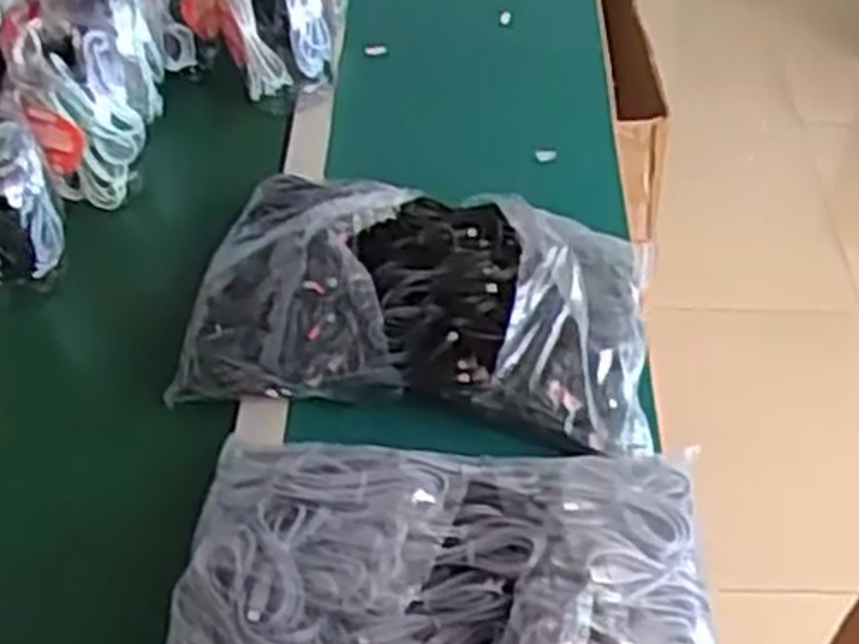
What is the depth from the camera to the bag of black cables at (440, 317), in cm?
90.3
